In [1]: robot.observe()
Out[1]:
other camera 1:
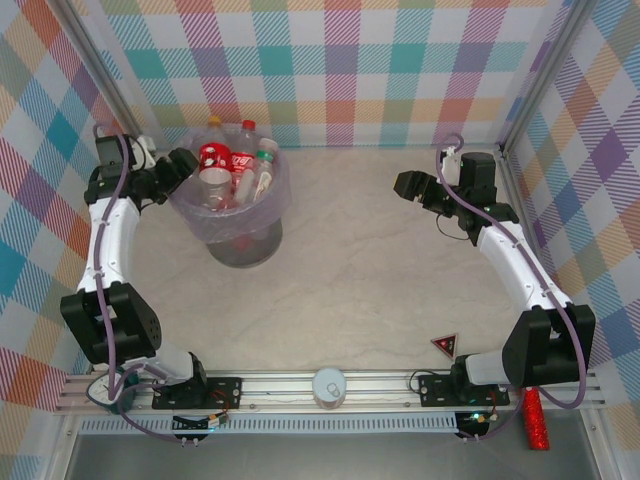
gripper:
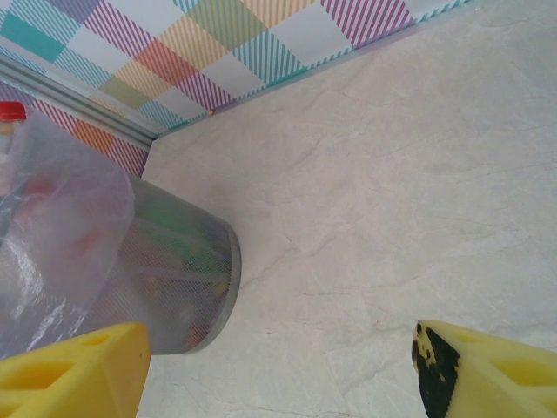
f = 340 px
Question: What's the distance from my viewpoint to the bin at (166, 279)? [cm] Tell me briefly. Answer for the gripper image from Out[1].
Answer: 38.1cm or so.

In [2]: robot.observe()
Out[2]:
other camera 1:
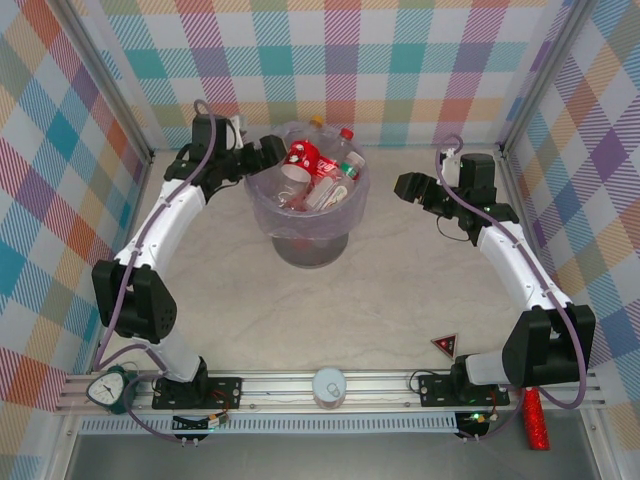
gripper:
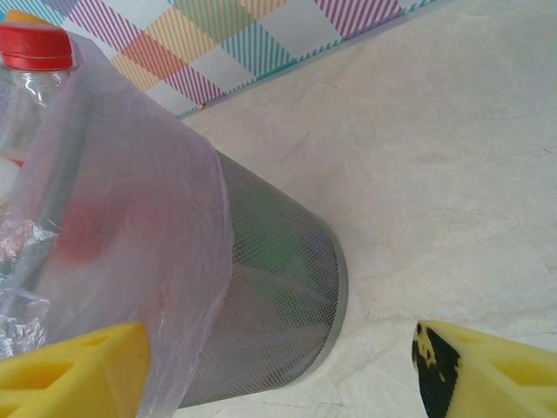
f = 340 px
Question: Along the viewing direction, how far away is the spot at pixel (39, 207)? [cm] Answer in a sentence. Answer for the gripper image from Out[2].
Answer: The depth is 13.9cm.

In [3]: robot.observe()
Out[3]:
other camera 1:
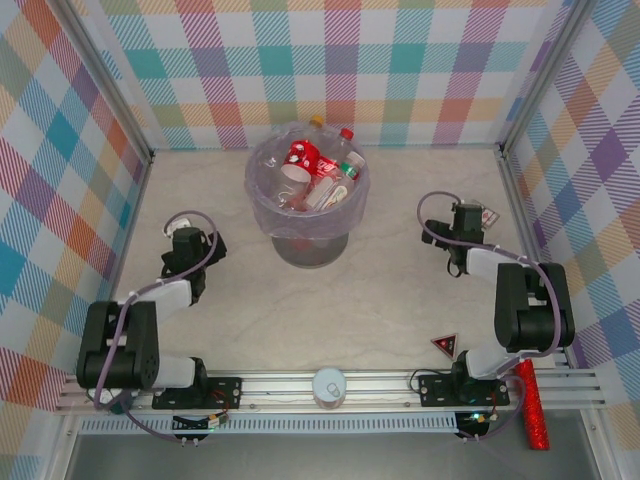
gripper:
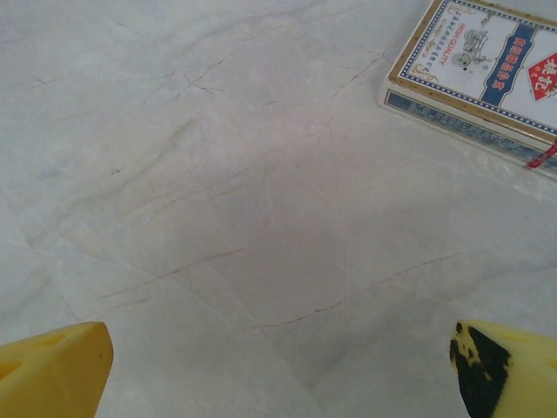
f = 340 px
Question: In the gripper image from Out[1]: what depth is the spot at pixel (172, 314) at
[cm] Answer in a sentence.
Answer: It's about 39.8cm away.

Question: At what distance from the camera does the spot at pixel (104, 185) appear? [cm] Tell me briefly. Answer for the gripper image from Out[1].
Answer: About 32.8cm.

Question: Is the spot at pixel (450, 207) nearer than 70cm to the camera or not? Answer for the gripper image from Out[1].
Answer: yes

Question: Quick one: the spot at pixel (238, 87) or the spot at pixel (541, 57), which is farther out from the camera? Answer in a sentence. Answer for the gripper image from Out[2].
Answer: The spot at pixel (238, 87) is farther.

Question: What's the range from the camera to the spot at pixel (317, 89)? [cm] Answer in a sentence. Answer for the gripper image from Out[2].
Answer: It's 47.1cm away.

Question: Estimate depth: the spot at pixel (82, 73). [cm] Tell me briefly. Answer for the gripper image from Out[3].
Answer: Around 18.7cm.

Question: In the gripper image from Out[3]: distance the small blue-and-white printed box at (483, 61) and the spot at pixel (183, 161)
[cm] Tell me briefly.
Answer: ~13.9cm

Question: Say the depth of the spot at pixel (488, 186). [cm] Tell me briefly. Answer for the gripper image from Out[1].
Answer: Close to 29.6cm.

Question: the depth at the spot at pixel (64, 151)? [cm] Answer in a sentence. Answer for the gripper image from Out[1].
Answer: It's roughly 31.6cm from the lens.

